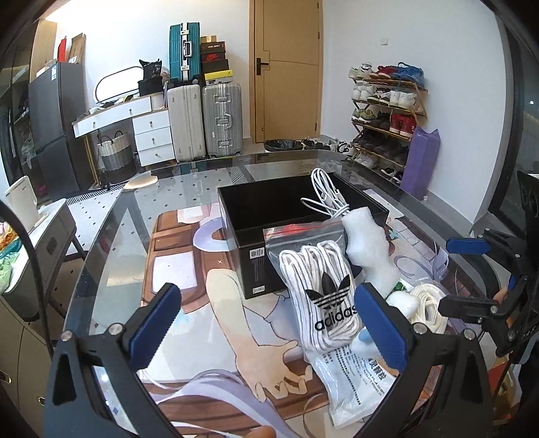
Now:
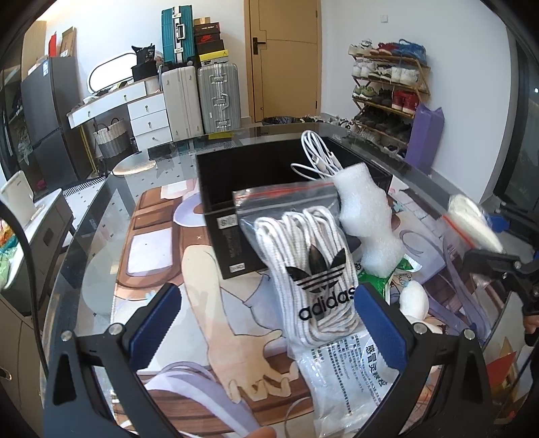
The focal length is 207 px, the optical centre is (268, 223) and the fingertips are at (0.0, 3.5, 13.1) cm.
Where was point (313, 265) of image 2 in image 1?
[325, 288]
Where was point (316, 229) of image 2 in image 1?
[327, 259]
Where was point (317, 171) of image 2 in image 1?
[324, 206]
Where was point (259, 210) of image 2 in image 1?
[283, 244]
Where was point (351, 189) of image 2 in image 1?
[356, 228]
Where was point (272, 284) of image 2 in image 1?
[290, 303]
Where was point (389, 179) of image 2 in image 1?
[387, 213]
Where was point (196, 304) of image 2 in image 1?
[222, 321]
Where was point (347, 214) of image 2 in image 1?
[353, 249]
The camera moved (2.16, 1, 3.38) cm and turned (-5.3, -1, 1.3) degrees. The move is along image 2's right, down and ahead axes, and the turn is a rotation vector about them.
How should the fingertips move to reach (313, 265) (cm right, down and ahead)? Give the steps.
In image 1: (325, 288)
Lens distortion: too large to triangulate
Depth ≈ 12.9 cm
Right of the camera = (x - centre x) * depth / focal length = (313 - 268) * 12.9 / 207 = 2.8 cm
Down from the camera = (y - centre y) * depth / focal length = (265 - 223) * 12.9 / 207 = 2.6 cm
From the fingertips = (right, down, depth) - fingertips = (2.8, 2.6, 12.9) - (0.0, 3.5, 13.1) = (2.8, -0.9, -0.2) cm
Would the fingertips close on that exact spot? maybe
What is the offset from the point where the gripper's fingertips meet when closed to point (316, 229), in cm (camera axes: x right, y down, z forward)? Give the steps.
In image 1: (327, 259)
Lens distortion: too large to triangulate
Depth ≈ 13.7 cm
Right of the camera = (x - centre x) * depth / focal length = (316 - 268) * 13.7 / 207 = 3.2 cm
Down from the camera = (y - centre y) * depth / focal length = (229 - 223) * 13.7 / 207 = 0.4 cm
From the fingertips = (right, down, depth) - fingertips = (3.2, 0.4, 13.7) - (0.0, 3.5, 13.1) = (3.2, -3.1, 0.6) cm
Would the fingertips close on that exact spot? no
